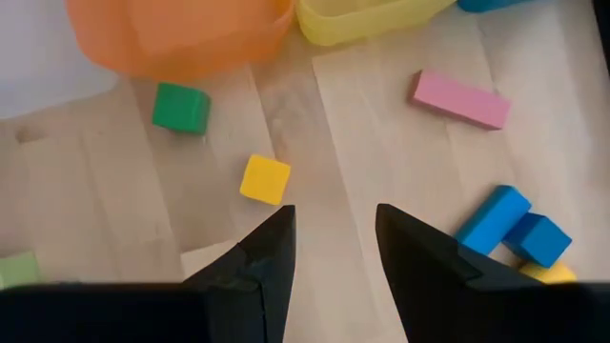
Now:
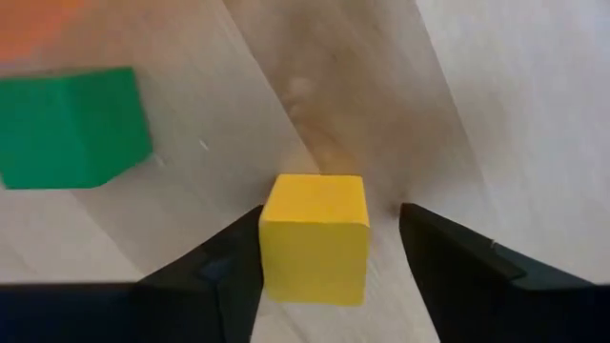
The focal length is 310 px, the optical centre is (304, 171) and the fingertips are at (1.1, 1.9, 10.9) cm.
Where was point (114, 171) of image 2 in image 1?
[198, 130]
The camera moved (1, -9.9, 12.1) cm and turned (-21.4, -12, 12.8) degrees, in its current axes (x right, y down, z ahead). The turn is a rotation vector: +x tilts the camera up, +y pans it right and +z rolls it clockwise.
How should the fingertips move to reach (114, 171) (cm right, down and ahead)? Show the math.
In image 1: (198, 130)
Lens distortion: small
With the camera's turn undone = (198, 130) rotated by (21.4, 12, -12.8) degrees = (239, 27)
Parallax in y = 27 − 171 = -144 px
Pixels from centre = 27 − 171 = -144 px
Depth = (focal length × move down − pixels from centre × move ahead) ÷ parallax = (310 × (-9.9) − (-144) × 12.1) ÷ (-144) = (-3069 − (-1742.4)) ÷ (-144) = -1326.6 ÷ (-144) = 9.2 cm
Right of the camera = (x − centre x) × depth ÷ focal length = (114 − 304) × 9.2 ÷ 310 = -5.6 cm
Down from the camera = (y − centre y) × depth ÷ focal length = (171 − 171) × 9.2 ÷ 310 = 0.0 cm
Offset = (right, down, depth) − fingertips = (-5.6, 0.0, 9.2) − (1.1, 1.9, 10.9) = (-6.7, -1.9, -1.7) cm
Between the fingers? no
